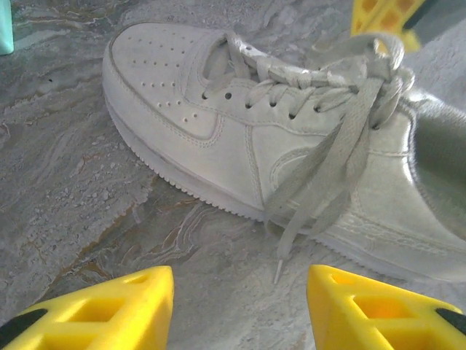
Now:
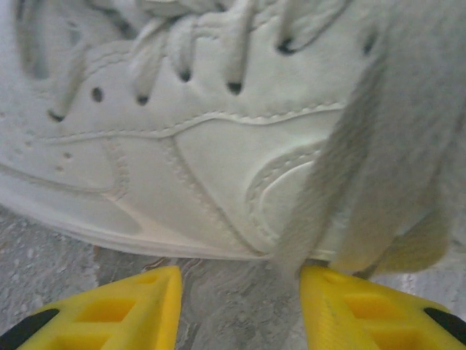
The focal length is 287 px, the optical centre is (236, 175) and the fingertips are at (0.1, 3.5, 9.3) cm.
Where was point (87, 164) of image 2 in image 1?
[202, 123]
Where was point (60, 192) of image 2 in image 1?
[176, 131]
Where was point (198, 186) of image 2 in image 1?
[252, 153]
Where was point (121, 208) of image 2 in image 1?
[204, 152]
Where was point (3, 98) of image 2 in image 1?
[183, 78]
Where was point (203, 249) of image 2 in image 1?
[232, 193]
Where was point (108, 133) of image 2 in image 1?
[223, 113]
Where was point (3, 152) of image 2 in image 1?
[160, 101]
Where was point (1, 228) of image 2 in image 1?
[101, 143]
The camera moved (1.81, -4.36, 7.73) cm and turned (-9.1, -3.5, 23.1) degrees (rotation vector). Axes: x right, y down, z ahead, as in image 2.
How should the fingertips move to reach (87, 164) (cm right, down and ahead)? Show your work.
Match in image 1: (202, 123)
Lens distortion: small
With the camera's turn undone = (202, 123) rotated by (9.1, 3.5, -23.1) degrees = (191, 91)
Shift in x = 191 − 87 = 104 px
Pixels from centre = 191 − 236 = -45 px
Depth = (focal length × move right − pixels from centre × move ahead) / shift = (287 × 1.81 − (-45) × 7.73) / 104 = (519.47 − (-347.85)) / 104 = 867.32 / 104 = 8.3 cm
Right of the camera = (x − centre x) × depth / focal length = (87 − 236) × 8.3 / 287 = -4.3 cm
Down from the camera = (y − centre y) × depth / focal length = (164 − 175) × 8.3 / 287 = -0.3 cm
Offset = (right, down, depth) − fingertips = (-4.3, -0.3, 8.3) − (0.1, 3.5, 9.3) = (-4.4, -3.8, -1.0) cm
Between the fingers? no
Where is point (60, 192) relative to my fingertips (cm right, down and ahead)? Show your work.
Match in image 1: (176, 131)
Lens distortion: small
With the camera's turn undone = (176, 131) rotated by (9.1, 3.5, -23.1) degrees = (170, 109)
Shift in x = 170 − 60 = 110 px
Pixels from centre = 170 − 236 = -66 px
Depth = (focal length × move right − pixels from centre × move ahead) / shift = (287 × 1.81 − (-66) × 7.73) / 110 = (519.47 − (-510.18)) / 110 = 1029.65 / 110 = 9.4 cm
Right of the camera = (x − centre x) × depth / focal length = (60 − 236) × 9.4 / 287 = -5.8 cm
Down from the camera = (y − centre y) × depth / focal length = (192 − 175) × 9.4 / 287 = 0.6 cm
Offset = (right, down, depth) − fingertips = (-5.8, 0.6, 9.4) − (0.1, 3.5, 9.3) = (-5.9, -2.9, 0.1) cm
Between the fingers? no
